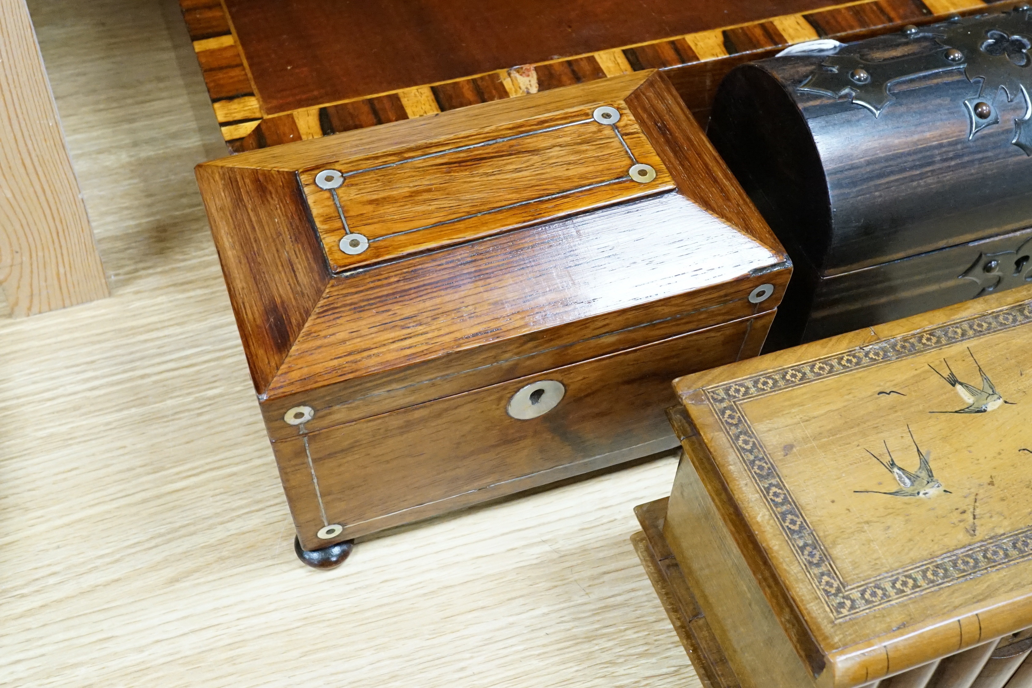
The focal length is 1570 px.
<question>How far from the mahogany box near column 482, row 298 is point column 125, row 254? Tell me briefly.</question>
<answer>Straight line: 28.4 centimetres.</answer>
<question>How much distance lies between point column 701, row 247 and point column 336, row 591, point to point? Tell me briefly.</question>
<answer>They're about 22.4 centimetres apart.</answer>
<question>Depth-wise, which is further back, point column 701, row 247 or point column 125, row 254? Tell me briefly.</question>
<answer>My answer is point column 125, row 254.</answer>
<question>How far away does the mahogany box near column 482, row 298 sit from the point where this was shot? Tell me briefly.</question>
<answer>Maybe 62.0 centimetres.</answer>
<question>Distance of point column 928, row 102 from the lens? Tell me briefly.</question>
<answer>66.9 centimetres, roughly.</answer>
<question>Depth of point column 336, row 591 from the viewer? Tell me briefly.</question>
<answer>69.9 centimetres.</answer>
